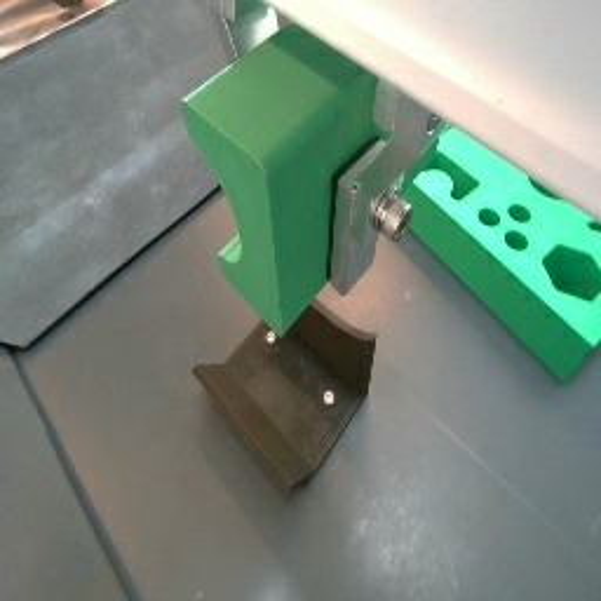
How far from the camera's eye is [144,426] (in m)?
0.344

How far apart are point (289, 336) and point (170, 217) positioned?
20.6cm

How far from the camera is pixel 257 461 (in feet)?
1.055

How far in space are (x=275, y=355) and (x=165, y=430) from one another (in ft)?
0.379

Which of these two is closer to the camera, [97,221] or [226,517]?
[226,517]

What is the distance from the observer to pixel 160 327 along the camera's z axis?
0.396 metres

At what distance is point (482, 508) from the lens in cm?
29.2

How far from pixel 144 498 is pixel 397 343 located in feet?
0.846

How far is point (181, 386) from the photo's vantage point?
361mm

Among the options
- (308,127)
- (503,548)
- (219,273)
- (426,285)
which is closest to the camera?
(308,127)

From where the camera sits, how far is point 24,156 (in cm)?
39.7

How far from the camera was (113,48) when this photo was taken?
445 millimetres

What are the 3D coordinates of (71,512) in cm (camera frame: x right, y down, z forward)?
(-18.0, 12.9, 29.4)

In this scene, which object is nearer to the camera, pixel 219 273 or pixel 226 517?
pixel 226 517

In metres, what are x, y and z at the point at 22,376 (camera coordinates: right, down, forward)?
(-0.282, 0.060, 0.377)

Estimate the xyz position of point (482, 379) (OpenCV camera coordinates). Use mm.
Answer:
(179, 56, 345)

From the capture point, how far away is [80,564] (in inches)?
10.65

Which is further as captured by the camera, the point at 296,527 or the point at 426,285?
the point at 426,285

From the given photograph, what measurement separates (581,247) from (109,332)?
48.3 cm

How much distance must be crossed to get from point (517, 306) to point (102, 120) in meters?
0.480

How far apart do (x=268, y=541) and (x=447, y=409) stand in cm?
17.9

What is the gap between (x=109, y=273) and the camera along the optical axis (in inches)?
16.76

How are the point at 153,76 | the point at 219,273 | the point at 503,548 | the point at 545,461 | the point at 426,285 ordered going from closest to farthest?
the point at 503,548 < the point at 545,461 < the point at 426,285 < the point at 219,273 < the point at 153,76
